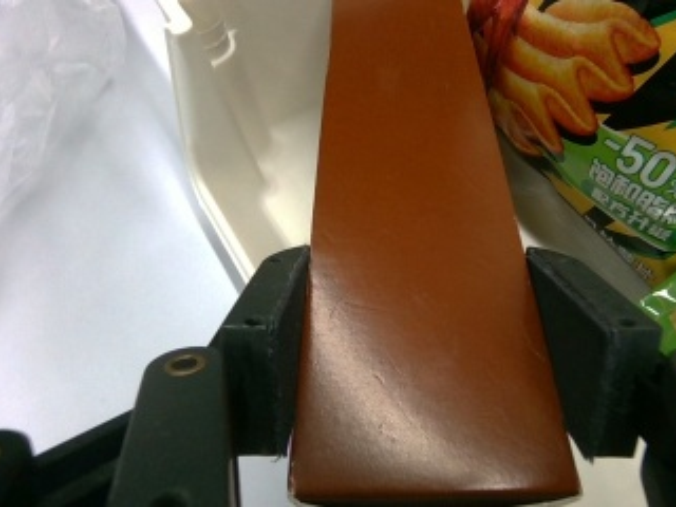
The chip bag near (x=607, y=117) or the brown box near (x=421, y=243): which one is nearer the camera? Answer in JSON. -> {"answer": "brown box"}
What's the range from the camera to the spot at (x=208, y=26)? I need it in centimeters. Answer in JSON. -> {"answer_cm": 16.2}
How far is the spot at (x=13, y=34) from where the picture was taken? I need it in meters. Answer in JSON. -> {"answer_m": 0.269}
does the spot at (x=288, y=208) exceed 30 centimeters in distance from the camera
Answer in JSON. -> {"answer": false}
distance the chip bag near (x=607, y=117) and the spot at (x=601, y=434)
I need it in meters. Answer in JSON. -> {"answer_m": 0.104}
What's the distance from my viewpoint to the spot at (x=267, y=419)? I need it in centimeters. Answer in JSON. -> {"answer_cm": 7.5}
